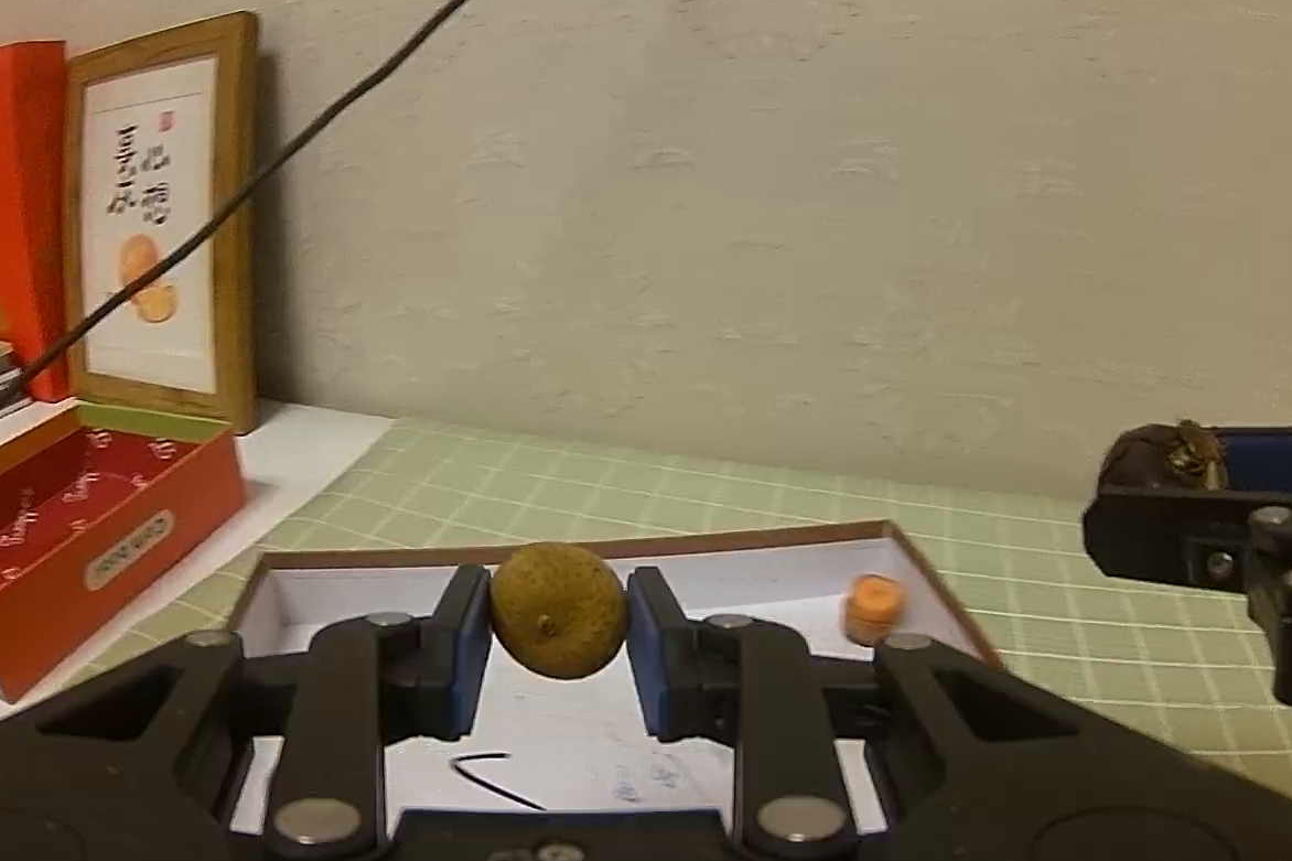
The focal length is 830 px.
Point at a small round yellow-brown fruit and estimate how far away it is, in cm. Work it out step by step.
Position in the image: (558, 617)
Opposite edges: (558, 542), (558, 679)
Size in pixels = 679 - 542 = 137 px
Real size: about 2.5 cm
Depth = focal length * real size / size in pixels = 830 * 2.5 / 137 = 15.1 cm
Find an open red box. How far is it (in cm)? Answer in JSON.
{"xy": [30, 525], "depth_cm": 49.6}
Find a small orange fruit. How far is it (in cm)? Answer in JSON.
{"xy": [871, 605], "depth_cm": 36.9}
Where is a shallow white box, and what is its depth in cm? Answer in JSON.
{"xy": [361, 590], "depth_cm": 40.3}
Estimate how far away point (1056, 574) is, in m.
0.418
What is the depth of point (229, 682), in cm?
8.8
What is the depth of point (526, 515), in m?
0.513
